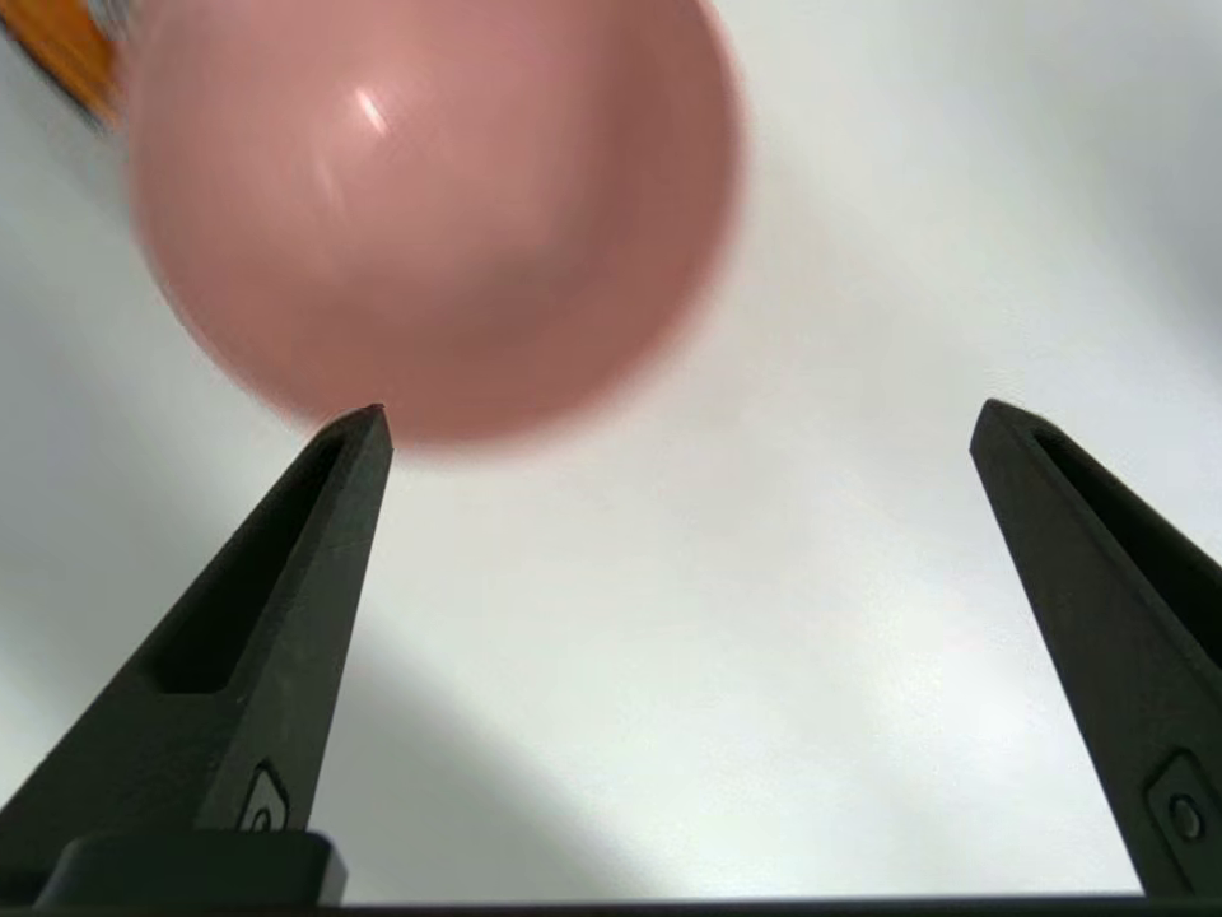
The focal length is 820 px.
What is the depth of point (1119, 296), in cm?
29.1
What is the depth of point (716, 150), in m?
0.23
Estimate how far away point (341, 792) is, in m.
0.28
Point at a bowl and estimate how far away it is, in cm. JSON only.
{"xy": [434, 204], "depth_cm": 25.8}
